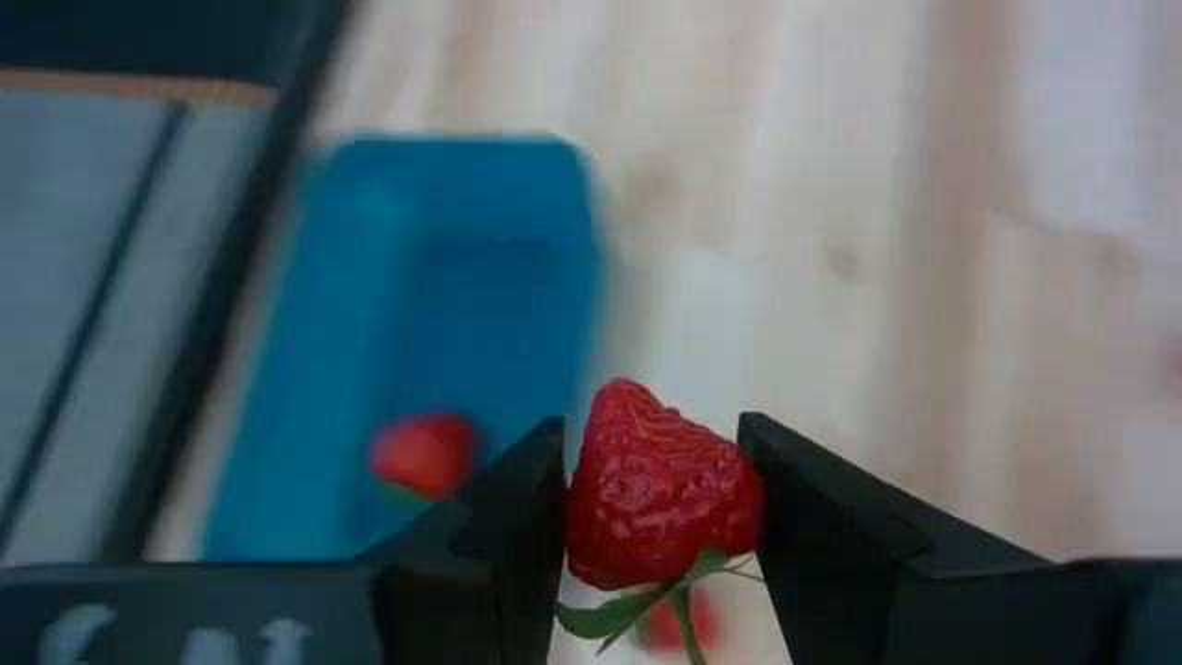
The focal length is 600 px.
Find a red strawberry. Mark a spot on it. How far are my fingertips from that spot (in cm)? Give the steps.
Where the fingertips would meet: pixel (651, 443), depth ≈ 11.0 cm
Red strawberry: pixel (425, 449), depth ≈ 24.5 cm
Forward = object depth − fingertip depth = 24.5 − 11.0 = 13.5 cm
Right of the fingertips ≈ -8.0 cm
Down from the fingertips ≈ 2.6 cm
Straight-line distance = √(forward² + right² + down²) = √(13.5² + (-8.0)² + 2.6²) = 15.9 cm
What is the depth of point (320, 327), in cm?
25.5
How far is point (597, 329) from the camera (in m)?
0.270
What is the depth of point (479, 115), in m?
0.320
